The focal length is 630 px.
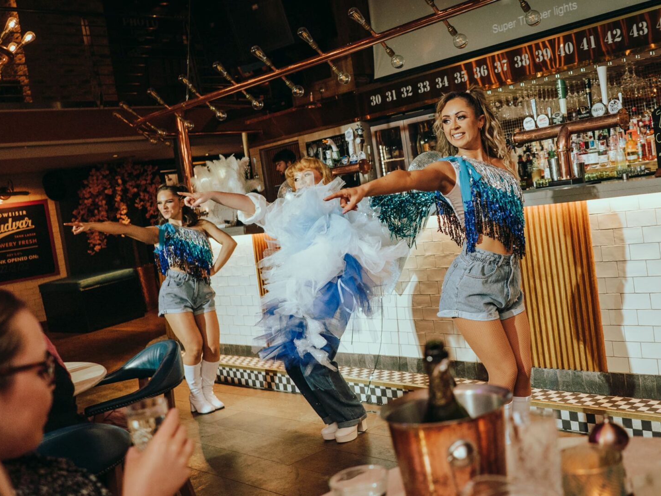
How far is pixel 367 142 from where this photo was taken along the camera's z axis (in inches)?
277

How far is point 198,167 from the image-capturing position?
18.7 feet

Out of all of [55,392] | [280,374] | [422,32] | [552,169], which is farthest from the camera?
[422,32]

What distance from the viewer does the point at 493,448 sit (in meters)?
0.92

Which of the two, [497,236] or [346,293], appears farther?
[346,293]

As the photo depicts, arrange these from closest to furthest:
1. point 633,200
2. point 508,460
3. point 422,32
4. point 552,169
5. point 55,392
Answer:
point 508,460, point 55,392, point 633,200, point 552,169, point 422,32

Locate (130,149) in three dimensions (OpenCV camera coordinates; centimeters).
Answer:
(-289, -143, 909)

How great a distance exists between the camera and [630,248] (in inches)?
130

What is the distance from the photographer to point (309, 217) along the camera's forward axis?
337 cm

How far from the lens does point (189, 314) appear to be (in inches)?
176

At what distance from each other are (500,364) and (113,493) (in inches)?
59.6

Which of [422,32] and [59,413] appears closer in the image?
[59,413]

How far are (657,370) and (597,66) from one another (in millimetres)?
3021

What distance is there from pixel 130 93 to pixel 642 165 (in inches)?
307

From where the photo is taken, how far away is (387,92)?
6550mm

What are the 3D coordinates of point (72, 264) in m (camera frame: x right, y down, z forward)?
(-4.78, 0.31, 11.71)

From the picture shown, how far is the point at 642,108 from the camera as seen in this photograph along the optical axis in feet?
17.7

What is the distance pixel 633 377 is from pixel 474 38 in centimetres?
358

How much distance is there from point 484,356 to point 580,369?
4.47ft

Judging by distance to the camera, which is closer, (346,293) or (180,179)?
(346,293)

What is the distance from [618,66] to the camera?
5.40 meters

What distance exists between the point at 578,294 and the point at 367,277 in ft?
3.98

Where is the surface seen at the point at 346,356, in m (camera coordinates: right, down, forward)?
(0.12, 0.82, 4.77)
